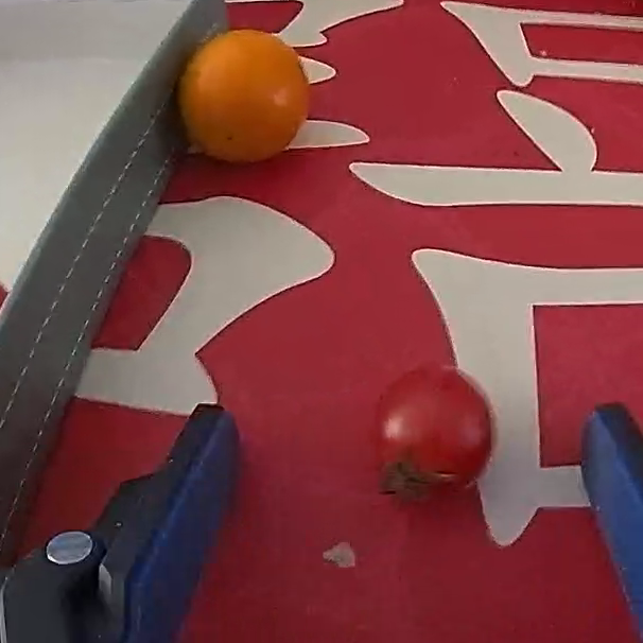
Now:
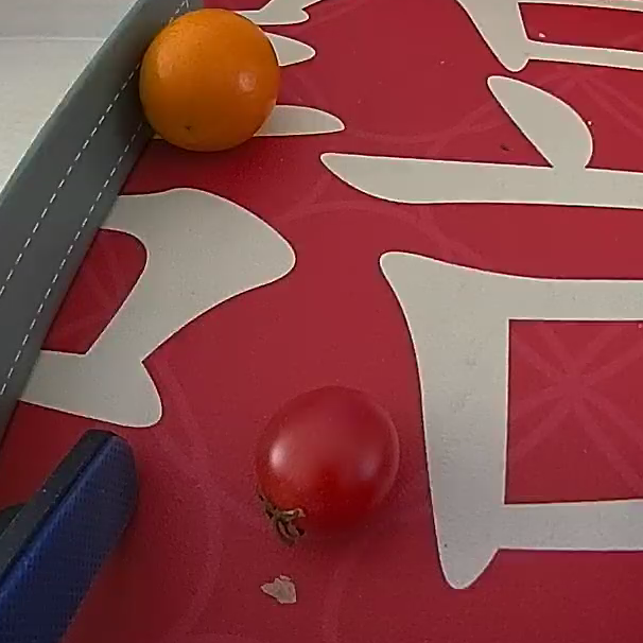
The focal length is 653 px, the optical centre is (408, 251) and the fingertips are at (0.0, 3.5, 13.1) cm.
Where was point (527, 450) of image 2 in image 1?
[557, 419]
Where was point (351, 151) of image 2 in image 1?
[377, 160]
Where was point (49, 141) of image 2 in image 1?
[102, 151]
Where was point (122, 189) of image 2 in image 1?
[162, 198]
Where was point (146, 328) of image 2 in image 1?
[196, 324]
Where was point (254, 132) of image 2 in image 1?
[286, 144]
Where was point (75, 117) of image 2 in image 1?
[125, 129]
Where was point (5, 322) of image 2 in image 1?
[65, 318]
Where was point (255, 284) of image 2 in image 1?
[297, 282]
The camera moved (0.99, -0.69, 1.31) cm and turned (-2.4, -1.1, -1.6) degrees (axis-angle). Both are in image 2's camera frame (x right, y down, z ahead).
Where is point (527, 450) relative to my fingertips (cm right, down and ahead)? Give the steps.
In image 1: (557, 419)
Lens distortion: small
Corrected for the turn = (557, 419) rotated by (2.4, 1.1, 1.6) degrees = (564, 395)
Parallax in y = 395 - 450 = -55 px
Pixels from centre = 395 - 251 = 144 px
Depth = (focal length × move down - pixels from centre × move ahead) / parallax = (653 × (-0.69) - 144 × 1.31) / (-55) = (-450.57 - 188.64) / (-55) = -639.21 / (-55) = 11.6 cm
Right of the camera ≈ 2.2 cm
Down from the camera ≈ 3.7 cm
From the fingertips = (right, down, depth) - fingertips = (2.2, 3.7, 11.6) - (0.0, 3.5, 13.1) = (2.2, 0.2, -1.5) cm
Is that point where the fingertips would close? maybe
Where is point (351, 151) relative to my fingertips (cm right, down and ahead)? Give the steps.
In image 1: (377, 160)
Lens distortion: small
Corrected for the turn = (377, 160) rotated by (2.4, 1.1, 1.6) degrees = (392, 131)
Parallax in x = 392 - 351 = 41 px
Pixels from centre = 392 - 408 = -16 px
Depth = (focal length × move right - pixels from centre × move ahead) / parallax = (653 × 0.99 - (-16) × 1.31) / 41 = (646.47 - (-20.96)) / 41 = 667.43 / 41 = 16.3 cm
Right of the camera = (x - centre x) × depth / focal length = (351 - 408) × 16.3 / 653 = -1.4 cm
Down from the camera = (y - centre y) × depth / focal length = (151 - 251) × 16.3 / 653 = -2.5 cm
From the fingertips = (right, down, depth) - fingertips = (-1.4, -2.5, 16.3) - (0.0, 3.5, 13.1) = (-1.4, -6.0, 3.2) cm
Is that point where the fingertips would close? no
